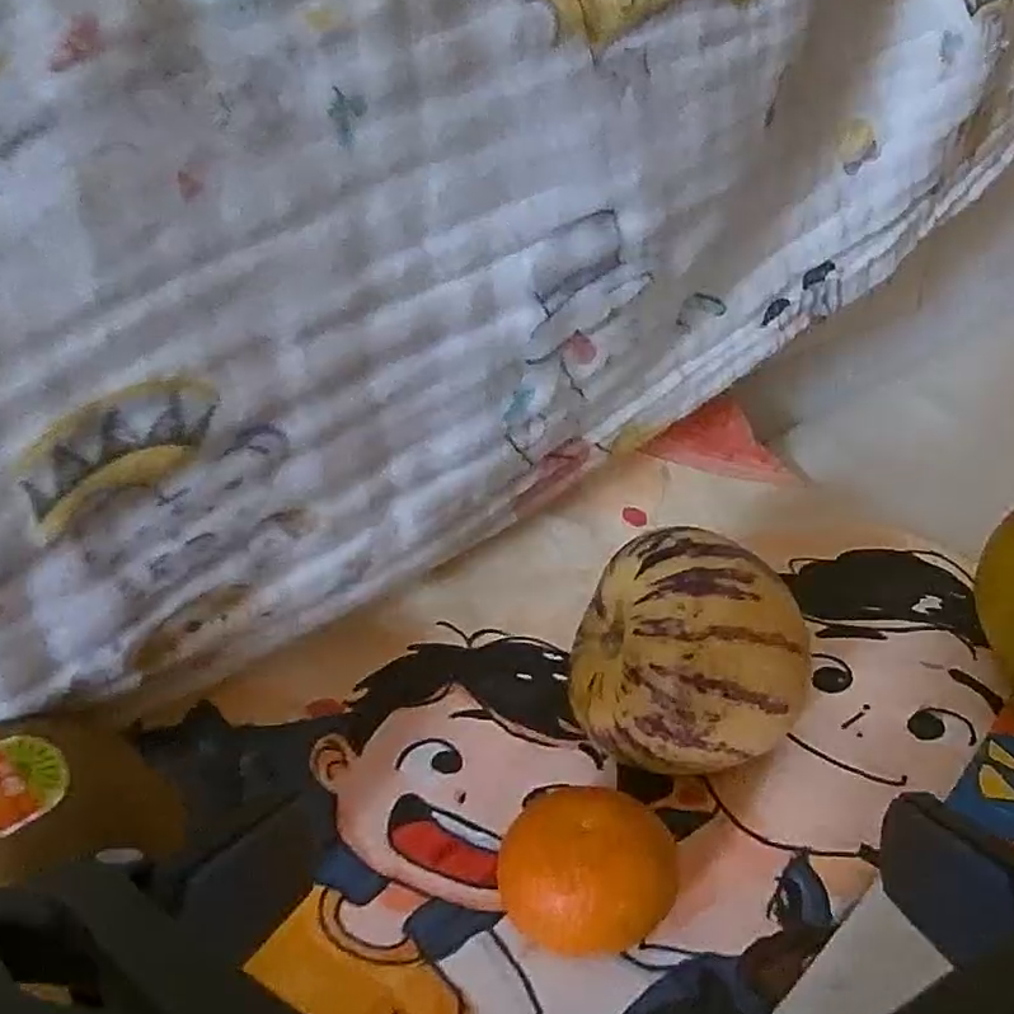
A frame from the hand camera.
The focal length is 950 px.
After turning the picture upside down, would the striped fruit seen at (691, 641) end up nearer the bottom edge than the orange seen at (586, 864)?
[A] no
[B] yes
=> B
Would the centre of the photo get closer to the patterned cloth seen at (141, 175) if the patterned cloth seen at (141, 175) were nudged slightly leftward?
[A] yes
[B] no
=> B
